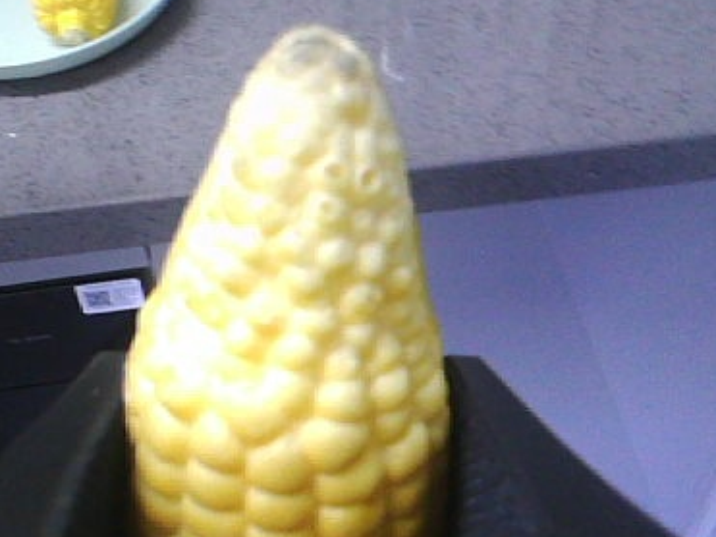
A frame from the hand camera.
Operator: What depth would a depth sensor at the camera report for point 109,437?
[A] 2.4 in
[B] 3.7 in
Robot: B
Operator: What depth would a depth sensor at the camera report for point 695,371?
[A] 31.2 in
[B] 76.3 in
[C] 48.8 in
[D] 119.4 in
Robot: A
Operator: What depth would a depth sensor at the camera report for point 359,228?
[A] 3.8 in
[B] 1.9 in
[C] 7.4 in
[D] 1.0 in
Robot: A
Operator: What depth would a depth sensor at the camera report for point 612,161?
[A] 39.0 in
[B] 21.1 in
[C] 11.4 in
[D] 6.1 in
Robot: B
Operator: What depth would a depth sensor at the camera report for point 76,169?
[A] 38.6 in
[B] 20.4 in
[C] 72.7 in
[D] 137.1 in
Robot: B
